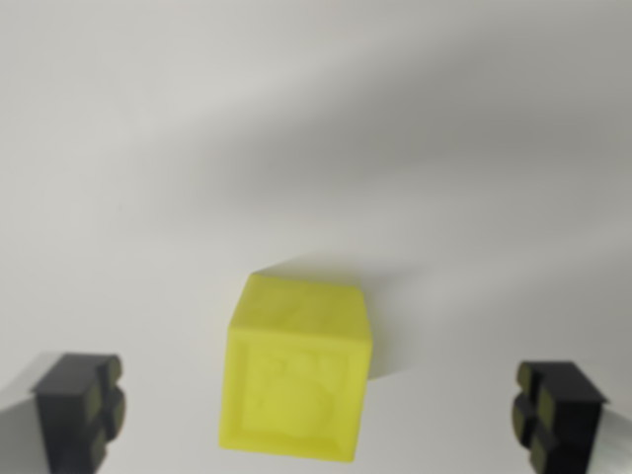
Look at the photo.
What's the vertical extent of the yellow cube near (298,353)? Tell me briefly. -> The yellow cube near (298,353) stands 5.5 cm high.
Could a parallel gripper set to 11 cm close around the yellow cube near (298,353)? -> Yes
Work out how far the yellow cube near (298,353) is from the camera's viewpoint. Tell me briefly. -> The depth of the yellow cube near (298,353) is 19.0 cm.
